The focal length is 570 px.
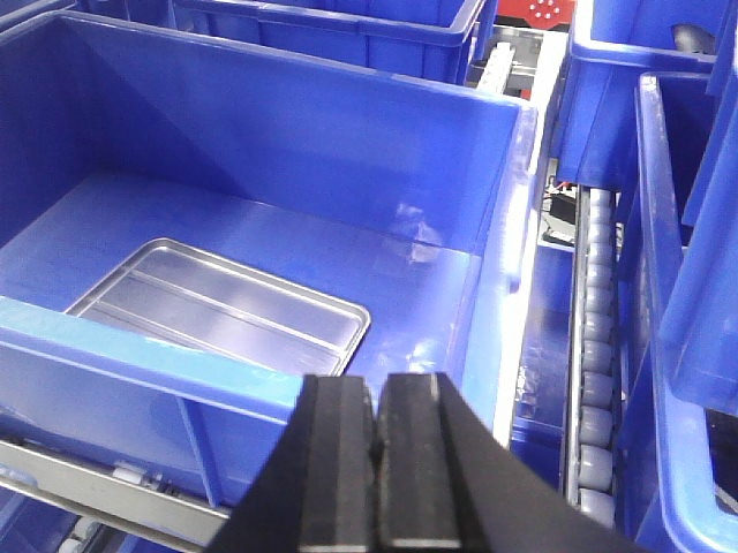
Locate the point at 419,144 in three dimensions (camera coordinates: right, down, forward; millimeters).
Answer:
(48, -105, 528)

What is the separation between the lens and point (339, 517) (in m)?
0.075

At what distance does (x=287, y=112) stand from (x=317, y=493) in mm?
505

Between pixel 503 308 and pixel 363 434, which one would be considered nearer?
pixel 363 434

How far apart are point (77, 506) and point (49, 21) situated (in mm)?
430

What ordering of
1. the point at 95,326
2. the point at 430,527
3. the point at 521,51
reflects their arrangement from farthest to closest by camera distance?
the point at 521,51 > the point at 95,326 > the point at 430,527

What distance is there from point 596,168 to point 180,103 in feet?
1.546

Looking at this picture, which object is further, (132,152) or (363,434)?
(132,152)

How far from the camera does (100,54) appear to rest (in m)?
0.568

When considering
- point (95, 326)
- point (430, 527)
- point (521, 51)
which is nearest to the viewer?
point (430, 527)

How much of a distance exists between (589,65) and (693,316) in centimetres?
41.0

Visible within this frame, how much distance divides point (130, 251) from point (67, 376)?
0.925 ft

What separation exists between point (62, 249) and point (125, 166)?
13.5cm

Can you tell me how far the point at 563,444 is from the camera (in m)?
0.472

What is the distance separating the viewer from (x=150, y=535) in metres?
0.413

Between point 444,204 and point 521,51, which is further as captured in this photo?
point 521,51

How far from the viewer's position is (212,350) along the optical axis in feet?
1.570

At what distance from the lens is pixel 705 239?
248 millimetres

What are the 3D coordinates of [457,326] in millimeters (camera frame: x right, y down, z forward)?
(81, 62, 515)

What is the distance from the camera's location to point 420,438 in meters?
0.096

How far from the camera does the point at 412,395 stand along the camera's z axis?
108 millimetres

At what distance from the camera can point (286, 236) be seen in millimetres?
596

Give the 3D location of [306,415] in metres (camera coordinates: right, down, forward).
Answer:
(-0.011, 0.028, 0.100)
